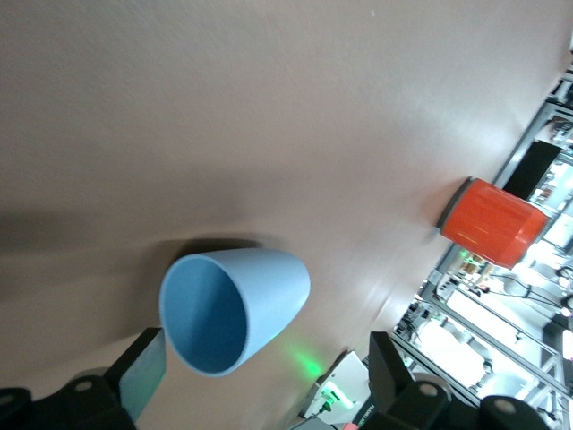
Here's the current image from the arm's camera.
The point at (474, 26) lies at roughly 41.8 cm from the camera.
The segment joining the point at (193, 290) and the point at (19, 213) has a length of 12.7 cm.
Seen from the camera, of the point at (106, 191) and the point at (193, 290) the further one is the point at (193, 290).
